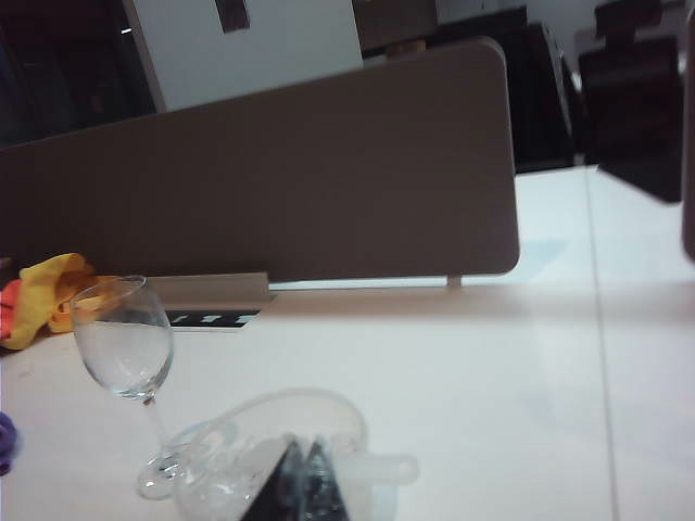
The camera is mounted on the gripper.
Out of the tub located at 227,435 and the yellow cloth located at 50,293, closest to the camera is the tub.
